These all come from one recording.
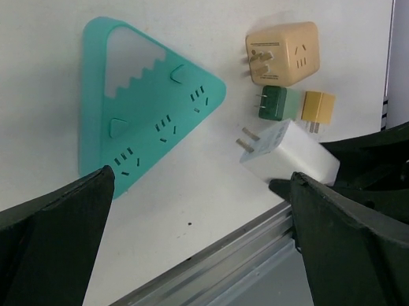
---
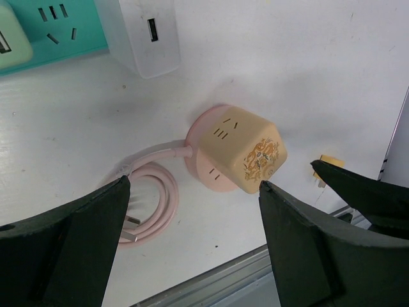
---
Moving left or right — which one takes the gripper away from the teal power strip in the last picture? Right.
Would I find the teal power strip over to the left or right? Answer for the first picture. Left.
